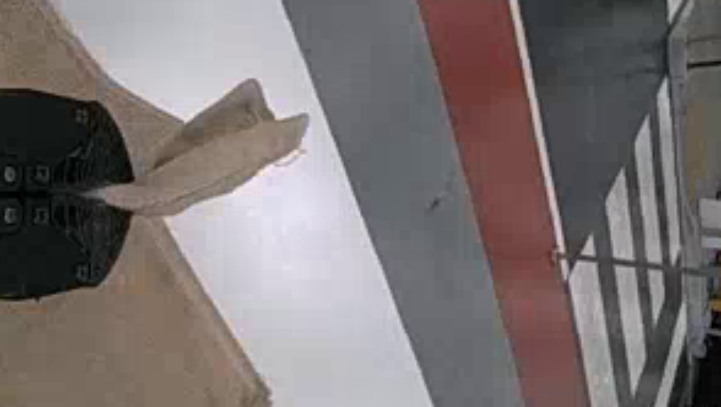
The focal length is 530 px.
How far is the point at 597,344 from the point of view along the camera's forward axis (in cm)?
413.6

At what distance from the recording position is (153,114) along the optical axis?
390 mm

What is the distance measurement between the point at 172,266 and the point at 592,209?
12.885 feet

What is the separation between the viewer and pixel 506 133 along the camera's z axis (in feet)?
9.197

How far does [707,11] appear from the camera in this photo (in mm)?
6608

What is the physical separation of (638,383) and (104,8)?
5.813 metres

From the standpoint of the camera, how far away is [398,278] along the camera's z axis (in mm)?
2125

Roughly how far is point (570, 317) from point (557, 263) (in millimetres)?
452

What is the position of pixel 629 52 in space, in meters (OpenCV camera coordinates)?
(2.197, -1.245, 4.541)

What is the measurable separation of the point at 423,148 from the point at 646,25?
381.5cm

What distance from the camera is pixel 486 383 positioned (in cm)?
277.1

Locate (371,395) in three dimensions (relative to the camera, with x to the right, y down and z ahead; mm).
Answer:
(12, 229, 640)

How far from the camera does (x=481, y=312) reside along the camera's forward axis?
2.694 meters

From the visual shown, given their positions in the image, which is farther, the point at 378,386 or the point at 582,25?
the point at 582,25

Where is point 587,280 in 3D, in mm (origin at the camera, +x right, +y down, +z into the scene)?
(1590, 545, 3909)

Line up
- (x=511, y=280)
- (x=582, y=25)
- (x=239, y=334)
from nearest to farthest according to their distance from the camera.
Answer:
(x=239, y=334)
(x=511, y=280)
(x=582, y=25)

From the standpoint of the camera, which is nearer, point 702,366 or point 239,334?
point 239,334

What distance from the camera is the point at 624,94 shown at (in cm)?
445.4

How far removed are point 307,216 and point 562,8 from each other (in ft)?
10.905

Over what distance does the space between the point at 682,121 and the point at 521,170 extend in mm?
4200

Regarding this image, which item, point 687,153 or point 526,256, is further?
point 687,153

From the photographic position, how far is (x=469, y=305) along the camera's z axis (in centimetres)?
258.8

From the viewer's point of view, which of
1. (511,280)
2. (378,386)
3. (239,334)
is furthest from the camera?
(511,280)
